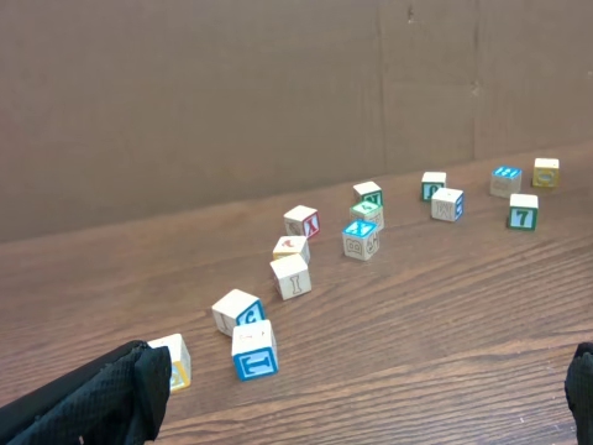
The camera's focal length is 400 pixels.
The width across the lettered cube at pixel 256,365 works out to 3.3 centimetres.
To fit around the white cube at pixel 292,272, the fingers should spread 3.0 centimetres.
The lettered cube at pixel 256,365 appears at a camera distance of 30.6 centimetres.
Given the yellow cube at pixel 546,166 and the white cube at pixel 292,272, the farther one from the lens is the yellow cube.
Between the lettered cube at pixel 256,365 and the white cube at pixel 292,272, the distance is 10.0 centimetres.
